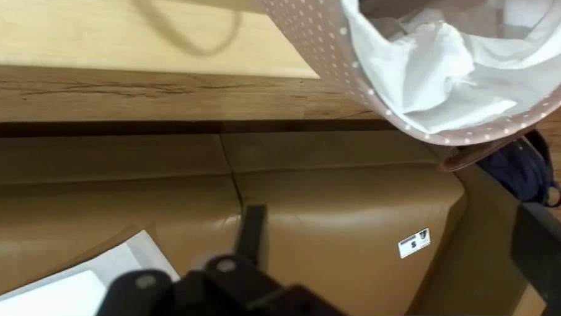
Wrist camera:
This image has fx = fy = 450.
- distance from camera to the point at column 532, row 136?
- 126 centimetres or so.
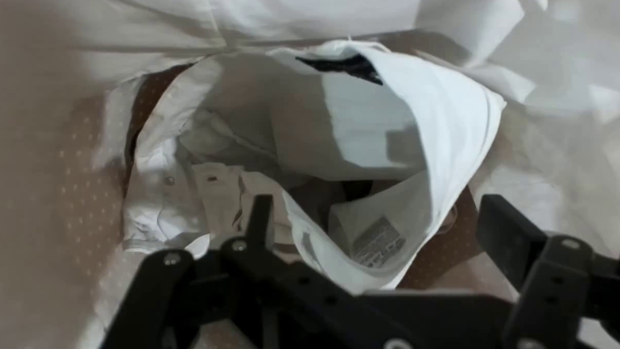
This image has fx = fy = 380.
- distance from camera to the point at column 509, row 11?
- 20 centimetres or so.
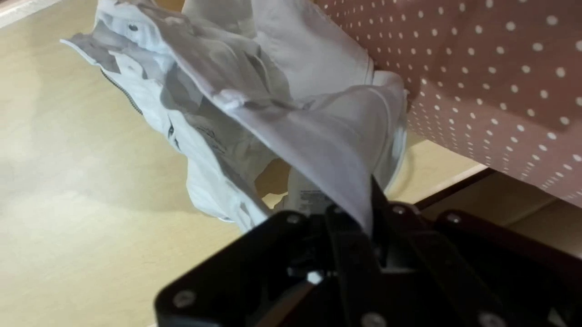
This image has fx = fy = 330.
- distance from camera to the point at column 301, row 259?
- 12 centimetres or so.
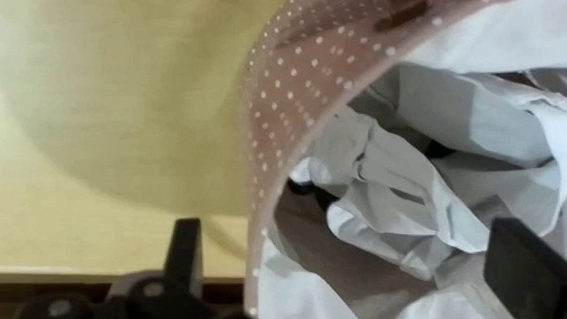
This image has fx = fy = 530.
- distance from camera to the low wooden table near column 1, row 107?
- 72 centimetres or so.
